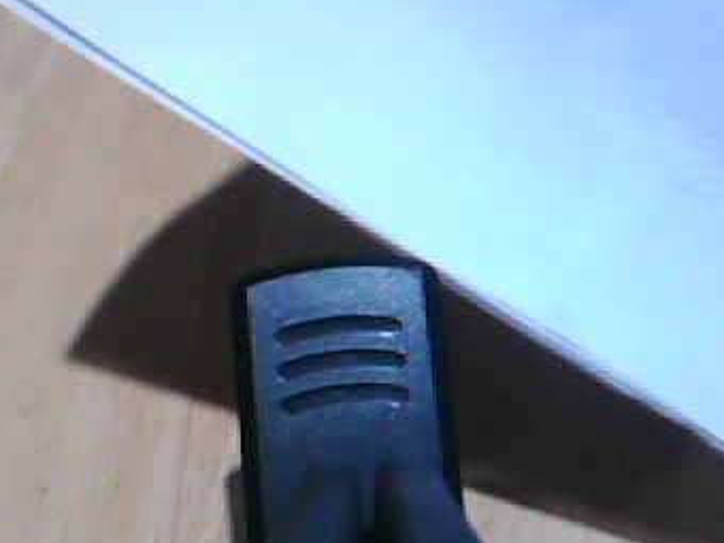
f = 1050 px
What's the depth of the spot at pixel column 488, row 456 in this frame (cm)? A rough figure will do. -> Maybe 23 centimeters.
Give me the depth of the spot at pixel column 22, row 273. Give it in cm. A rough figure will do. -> The camera is 25 centimeters from the spot at pixel column 22, row 273.
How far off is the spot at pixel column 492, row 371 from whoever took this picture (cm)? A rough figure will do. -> About 24 centimeters from the camera.
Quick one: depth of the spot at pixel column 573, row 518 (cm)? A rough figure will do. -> Looks like 22 centimeters.
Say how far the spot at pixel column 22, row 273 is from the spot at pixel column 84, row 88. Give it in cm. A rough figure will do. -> Best guess: 6 centimeters.
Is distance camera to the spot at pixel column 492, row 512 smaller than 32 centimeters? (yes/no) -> Yes
